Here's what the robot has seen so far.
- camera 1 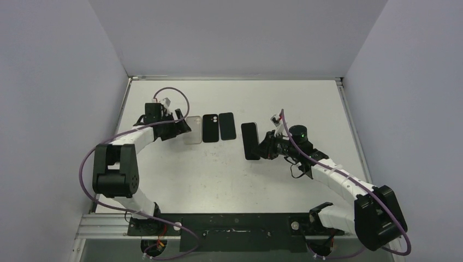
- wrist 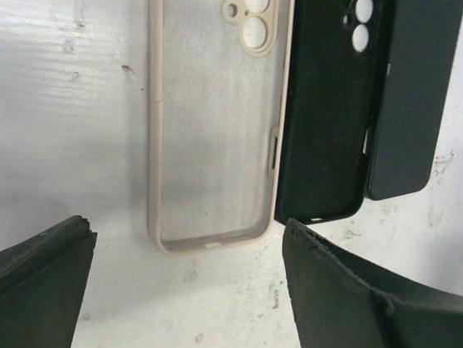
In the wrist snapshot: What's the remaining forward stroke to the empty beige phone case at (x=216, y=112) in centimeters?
7.2
